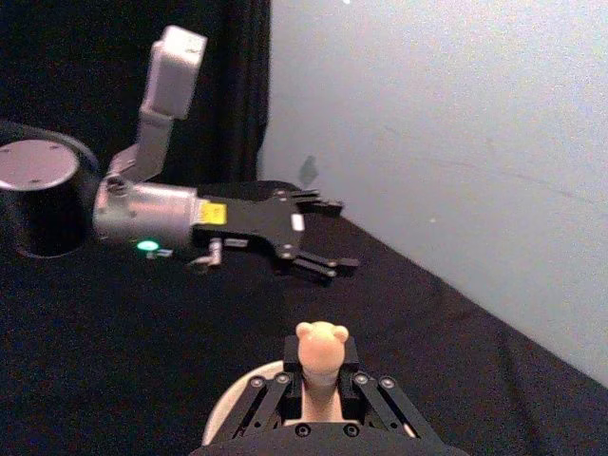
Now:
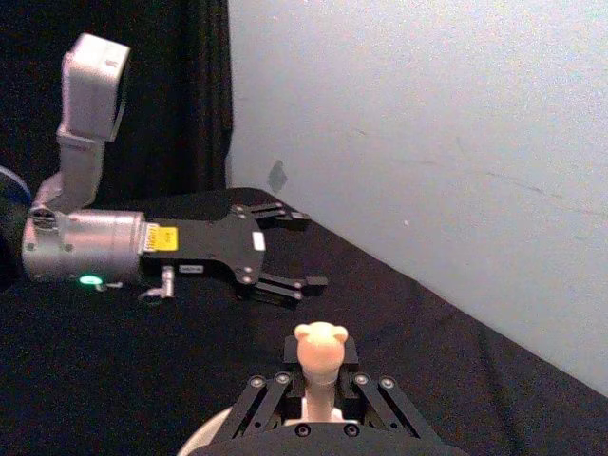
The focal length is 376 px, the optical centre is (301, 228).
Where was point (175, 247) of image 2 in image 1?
[223, 222]
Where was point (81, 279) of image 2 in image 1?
[139, 244]
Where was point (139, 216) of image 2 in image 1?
[193, 191]
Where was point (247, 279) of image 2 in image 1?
[286, 255]
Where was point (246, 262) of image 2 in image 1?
[286, 240]
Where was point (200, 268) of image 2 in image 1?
[244, 242]
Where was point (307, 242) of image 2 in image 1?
[334, 235]
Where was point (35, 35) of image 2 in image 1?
[93, 28]
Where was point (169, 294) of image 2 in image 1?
[216, 262]
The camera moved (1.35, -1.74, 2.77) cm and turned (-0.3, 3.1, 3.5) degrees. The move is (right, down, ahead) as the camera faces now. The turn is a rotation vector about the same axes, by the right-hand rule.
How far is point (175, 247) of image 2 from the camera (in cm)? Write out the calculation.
Same point in image 1: (223, 222)
Lens distortion: small
With the camera's turn undone = (223, 222) rotated by (0.3, -3.1, -3.5) degrees = (201, 225)
Parallax in x = 201 − 175 = 26 px
Pixels from centre = 201 − 301 = -100 px
Depth = (focal length × move right − pixels from centre × move ahead) ÷ parallax = (376 × 1.35 − (-100) × 2.77) ÷ 26 = (507.6 − (-277)) ÷ 26 = 784.6 ÷ 26 = 30.2 cm
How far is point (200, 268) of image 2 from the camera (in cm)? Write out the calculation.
Same point in image 1: (244, 242)
Lens distortion: small
With the camera's turn undone = (244, 242) rotated by (0.3, -3.1, -3.5) degrees = (224, 244)
Parallax in x = 224 − 200 = 24 px
Pixels from centre = 224 − 301 = -77 px
Depth = (focal length × move right − pixels from centre × move ahead) ÷ parallax = (376 × 1.35 − (-77) × 2.77) ÷ 24 = (507.6 − (-213.29)) ÷ 24 = 720.89 ÷ 24 = 30.0 cm
